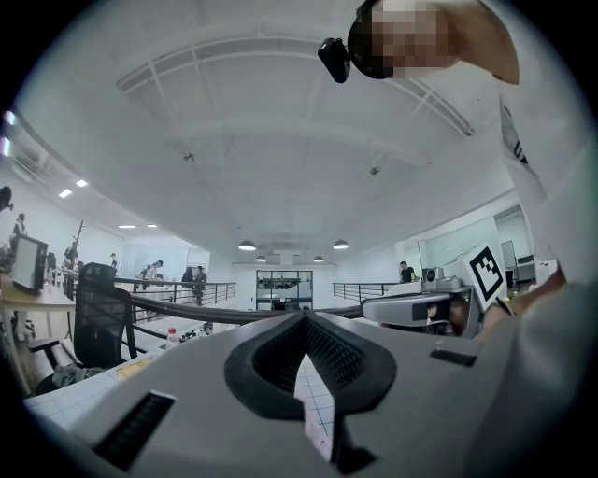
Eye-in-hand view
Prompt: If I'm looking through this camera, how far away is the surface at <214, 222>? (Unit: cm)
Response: Somewhere near 425.9 cm.

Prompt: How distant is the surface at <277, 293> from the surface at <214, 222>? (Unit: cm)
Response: The distance is about 469.5 cm.

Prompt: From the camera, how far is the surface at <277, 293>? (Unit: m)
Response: Approximately 7.052 m.

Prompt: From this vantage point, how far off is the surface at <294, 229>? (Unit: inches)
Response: The camera is 212.7 in from the surface at <294, 229>.

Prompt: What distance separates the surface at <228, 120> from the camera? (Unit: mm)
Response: Close to 1720 mm.

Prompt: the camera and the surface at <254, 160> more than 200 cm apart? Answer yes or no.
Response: Yes

